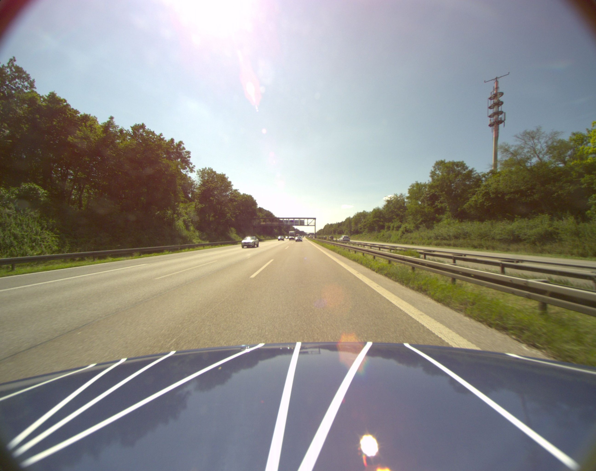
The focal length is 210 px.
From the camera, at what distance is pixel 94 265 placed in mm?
13564

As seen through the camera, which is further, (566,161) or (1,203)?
(566,161)

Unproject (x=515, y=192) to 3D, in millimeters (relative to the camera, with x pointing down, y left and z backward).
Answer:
(-6690, -31960, -30915)

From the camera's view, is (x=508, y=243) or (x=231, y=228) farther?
(x=231, y=228)

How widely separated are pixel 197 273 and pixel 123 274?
3.64 meters

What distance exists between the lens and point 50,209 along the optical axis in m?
17.7

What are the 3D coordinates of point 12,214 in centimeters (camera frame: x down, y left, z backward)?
(-162, 2019, -1475)

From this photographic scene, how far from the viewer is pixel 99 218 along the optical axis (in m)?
20.4

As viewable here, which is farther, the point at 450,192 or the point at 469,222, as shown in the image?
the point at 450,192

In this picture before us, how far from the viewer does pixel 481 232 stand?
30.6 metres

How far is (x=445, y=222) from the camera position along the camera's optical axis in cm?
4364

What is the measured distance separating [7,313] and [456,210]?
56.3 metres

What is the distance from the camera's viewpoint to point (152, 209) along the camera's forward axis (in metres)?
29.3

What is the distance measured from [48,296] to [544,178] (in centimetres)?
4330

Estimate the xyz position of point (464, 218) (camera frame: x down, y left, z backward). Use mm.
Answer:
(-3720, -31530, -39903)

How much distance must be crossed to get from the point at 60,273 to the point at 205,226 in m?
33.1

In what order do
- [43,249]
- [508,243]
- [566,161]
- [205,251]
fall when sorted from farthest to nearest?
1. [566,161]
2. [508,243]
3. [205,251]
4. [43,249]

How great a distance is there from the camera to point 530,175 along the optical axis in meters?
25.3

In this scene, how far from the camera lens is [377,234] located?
74886 millimetres

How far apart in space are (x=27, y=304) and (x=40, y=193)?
739 inches

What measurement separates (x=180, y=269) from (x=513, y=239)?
36.4 metres

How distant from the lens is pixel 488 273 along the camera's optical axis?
351 inches

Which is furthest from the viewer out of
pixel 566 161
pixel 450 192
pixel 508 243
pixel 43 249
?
pixel 450 192
